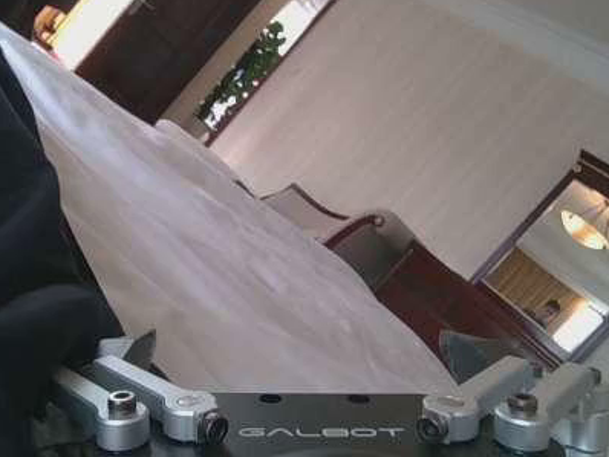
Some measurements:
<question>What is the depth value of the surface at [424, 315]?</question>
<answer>311.0 cm.</answer>
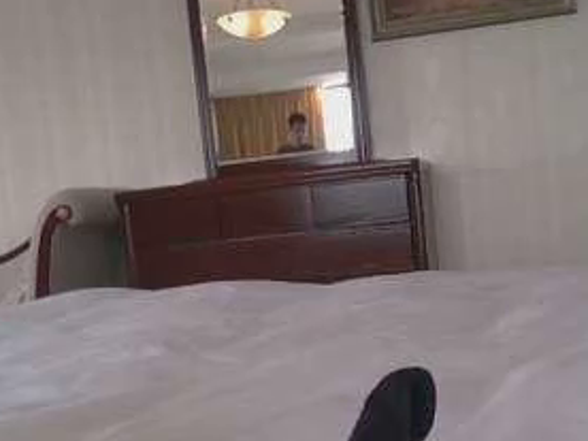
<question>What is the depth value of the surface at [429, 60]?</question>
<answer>344.0 cm.</answer>
